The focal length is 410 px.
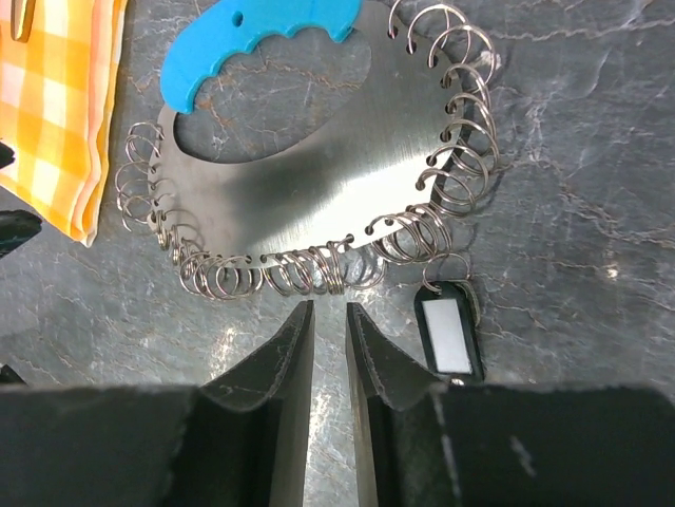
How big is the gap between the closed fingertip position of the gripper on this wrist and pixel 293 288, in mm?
51

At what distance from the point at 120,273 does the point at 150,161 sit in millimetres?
81

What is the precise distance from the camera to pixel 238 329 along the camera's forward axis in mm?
221

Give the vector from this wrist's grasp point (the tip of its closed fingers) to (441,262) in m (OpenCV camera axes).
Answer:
(0.043, -0.018, 0.011)

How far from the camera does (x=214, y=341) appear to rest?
0.23 meters

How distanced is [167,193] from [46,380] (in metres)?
0.24

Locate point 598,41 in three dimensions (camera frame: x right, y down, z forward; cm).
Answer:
(7.9, -6.4, 12.3)

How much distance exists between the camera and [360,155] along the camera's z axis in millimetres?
168

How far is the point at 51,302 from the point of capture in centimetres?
31.6

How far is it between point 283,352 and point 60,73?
253 mm

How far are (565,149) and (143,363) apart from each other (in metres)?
0.27

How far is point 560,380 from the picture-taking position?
0.480 ft

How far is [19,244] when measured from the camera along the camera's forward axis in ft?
0.49

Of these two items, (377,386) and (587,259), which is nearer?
(377,386)

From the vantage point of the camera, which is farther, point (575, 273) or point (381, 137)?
point (381, 137)

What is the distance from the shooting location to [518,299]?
0.15 metres

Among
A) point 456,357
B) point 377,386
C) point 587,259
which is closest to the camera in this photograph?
point 377,386

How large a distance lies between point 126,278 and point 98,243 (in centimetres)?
3.3

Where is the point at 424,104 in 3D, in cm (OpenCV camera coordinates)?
(3.3, -5.5, 15.2)

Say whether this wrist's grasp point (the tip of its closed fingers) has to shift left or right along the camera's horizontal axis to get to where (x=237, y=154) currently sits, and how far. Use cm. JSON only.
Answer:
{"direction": "left", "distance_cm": 4.6}

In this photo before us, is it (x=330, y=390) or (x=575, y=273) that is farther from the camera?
(x=330, y=390)

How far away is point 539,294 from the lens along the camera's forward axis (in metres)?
0.14

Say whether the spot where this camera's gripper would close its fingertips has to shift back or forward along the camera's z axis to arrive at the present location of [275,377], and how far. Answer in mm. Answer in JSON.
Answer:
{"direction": "back", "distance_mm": 66}

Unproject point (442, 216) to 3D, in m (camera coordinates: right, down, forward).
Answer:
(0.040, -0.015, 0.156)

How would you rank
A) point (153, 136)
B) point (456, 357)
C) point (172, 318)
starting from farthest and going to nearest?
point (172, 318) > point (153, 136) > point (456, 357)

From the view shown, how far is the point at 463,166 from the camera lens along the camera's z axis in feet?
0.49

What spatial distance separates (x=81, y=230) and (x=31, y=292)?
12.2cm
